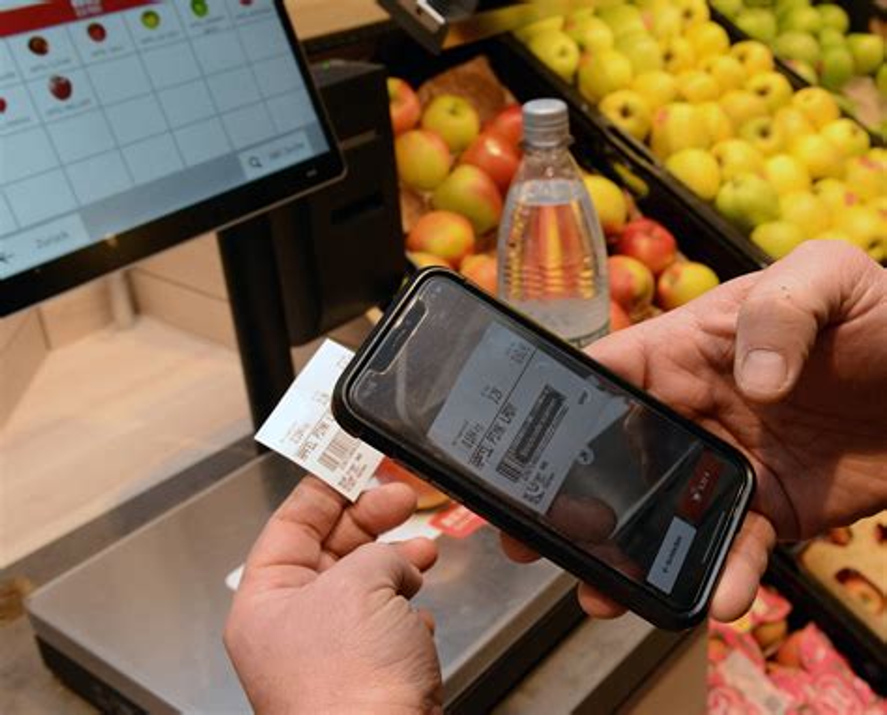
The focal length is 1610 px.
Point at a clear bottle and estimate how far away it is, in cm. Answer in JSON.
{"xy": [552, 234], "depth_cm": 117.4}
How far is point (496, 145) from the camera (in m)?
1.30
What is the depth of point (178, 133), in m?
0.96
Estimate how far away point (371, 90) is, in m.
1.10
